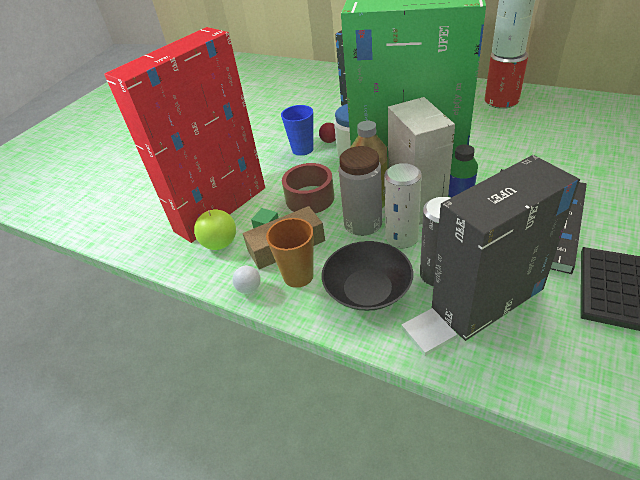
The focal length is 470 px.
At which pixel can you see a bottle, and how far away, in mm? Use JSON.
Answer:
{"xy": [462, 170], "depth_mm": 770}

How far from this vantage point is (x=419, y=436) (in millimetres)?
1227

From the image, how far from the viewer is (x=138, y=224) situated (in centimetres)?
87.9

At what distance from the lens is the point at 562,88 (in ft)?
3.509

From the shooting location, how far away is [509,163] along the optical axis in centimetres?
89.0

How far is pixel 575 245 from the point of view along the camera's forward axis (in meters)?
0.700

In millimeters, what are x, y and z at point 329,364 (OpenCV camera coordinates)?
(29, 373, 1410)

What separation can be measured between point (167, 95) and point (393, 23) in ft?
1.123

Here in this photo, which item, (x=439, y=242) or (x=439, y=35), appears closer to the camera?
(x=439, y=242)

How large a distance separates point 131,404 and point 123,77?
107.3cm

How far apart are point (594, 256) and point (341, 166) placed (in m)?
0.391

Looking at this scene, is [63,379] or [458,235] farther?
[63,379]

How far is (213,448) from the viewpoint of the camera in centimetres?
126.4

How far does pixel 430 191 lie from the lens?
0.752 meters

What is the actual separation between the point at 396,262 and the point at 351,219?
0.108 metres

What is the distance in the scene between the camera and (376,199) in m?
0.741

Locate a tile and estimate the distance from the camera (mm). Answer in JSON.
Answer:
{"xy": [429, 331], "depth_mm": 629}

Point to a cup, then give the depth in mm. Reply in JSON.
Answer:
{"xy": [296, 258], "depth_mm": 669}

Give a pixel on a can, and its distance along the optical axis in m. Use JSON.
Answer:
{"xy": [505, 81], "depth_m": 0.989}

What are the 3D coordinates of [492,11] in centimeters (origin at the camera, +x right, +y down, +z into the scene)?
(38.1, -50.5, 103.9)

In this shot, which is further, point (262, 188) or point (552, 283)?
point (262, 188)
